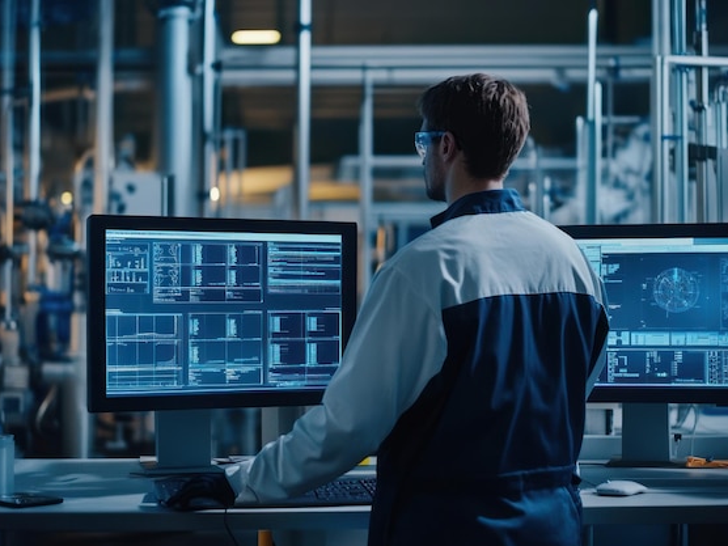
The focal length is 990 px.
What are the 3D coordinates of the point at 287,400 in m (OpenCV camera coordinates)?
(-0.13, 0.22, 1.71)

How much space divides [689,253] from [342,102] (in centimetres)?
624

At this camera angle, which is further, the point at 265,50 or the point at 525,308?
the point at 265,50

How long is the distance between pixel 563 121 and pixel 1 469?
680 cm

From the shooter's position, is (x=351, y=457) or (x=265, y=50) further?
(x=265, y=50)

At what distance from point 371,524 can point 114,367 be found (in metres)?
0.56

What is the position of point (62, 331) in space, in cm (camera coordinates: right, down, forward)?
(-182, 36, 600)

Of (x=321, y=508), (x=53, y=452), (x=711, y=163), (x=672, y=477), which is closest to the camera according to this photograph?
(x=321, y=508)

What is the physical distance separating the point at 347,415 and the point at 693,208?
292 centimetres

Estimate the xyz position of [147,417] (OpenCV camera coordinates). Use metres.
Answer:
(-1.22, 0.81, 5.59)

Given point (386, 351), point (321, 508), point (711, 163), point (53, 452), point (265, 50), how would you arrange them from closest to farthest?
1. point (386, 351)
2. point (321, 508)
3. point (711, 163)
4. point (53, 452)
5. point (265, 50)

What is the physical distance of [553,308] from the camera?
4.03 ft

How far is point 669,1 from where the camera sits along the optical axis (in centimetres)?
312

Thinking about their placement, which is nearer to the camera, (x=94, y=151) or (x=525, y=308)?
(x=525, y=308)

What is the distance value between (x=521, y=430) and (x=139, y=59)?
6.06 metres

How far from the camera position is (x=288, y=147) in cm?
808

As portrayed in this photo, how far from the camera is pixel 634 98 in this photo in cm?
746

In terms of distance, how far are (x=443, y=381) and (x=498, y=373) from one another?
2.5 inches

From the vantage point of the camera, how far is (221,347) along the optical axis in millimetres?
1671

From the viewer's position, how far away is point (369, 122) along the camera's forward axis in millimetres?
5734

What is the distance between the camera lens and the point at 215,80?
5182mm

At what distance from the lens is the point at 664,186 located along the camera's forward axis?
298cm

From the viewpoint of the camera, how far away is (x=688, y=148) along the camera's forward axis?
9.90ft
